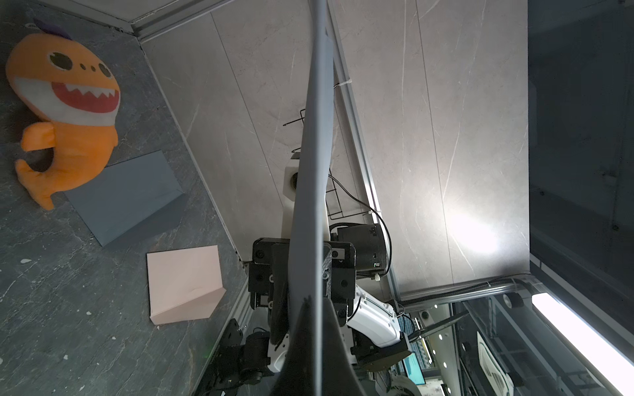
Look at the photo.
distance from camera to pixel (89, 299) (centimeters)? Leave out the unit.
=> 33.5
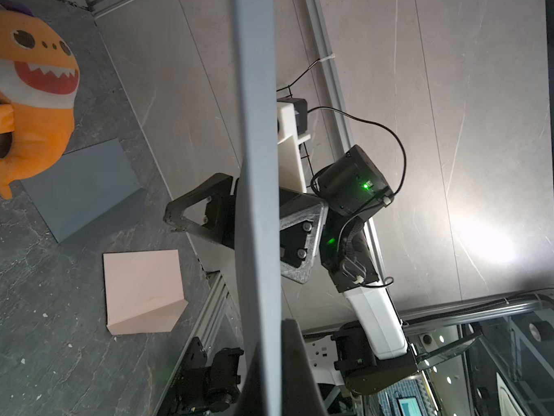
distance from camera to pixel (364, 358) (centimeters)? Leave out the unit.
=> 47.9
